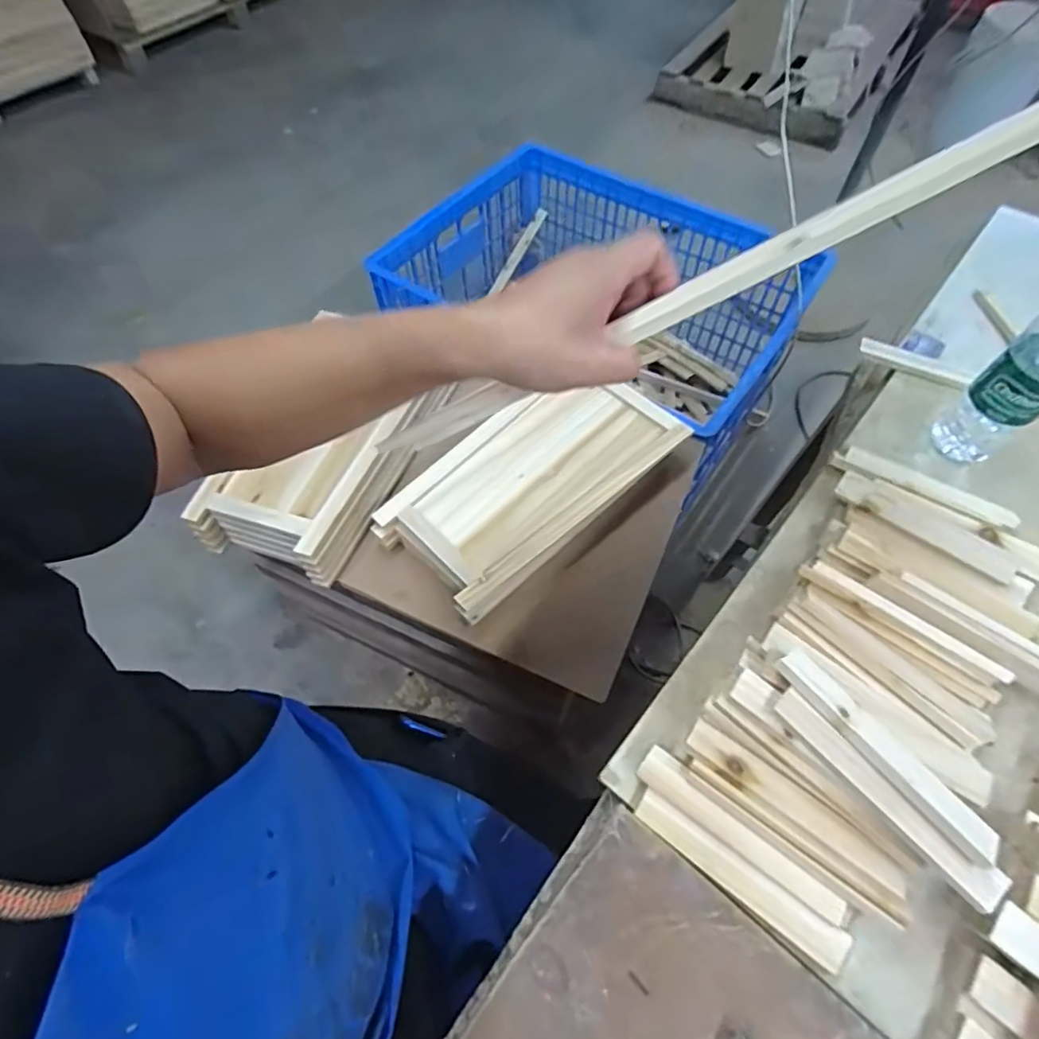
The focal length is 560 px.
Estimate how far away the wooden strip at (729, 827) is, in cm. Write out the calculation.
Edge pixels: (645, 759), (848, 918)
Physical size ≈ 18.8 cm
Size in the image = √((848 - 645)² + (918 - 759)²) = 258 px
Depth = focal length · physical size / size in the image = 560 · 18.8 / 258 = 40.8 cm
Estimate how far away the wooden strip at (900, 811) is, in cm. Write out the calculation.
Edge pixels: (780, 698), (1000, 903)
Physical size ≈ 19.9 cm
Size in the image = √((1000 - 780)² + (903 - 698)²) = 301 px
Depth = focal length · physical size / size in the image = 560 · 19.9 / 301 = 37.0 cm
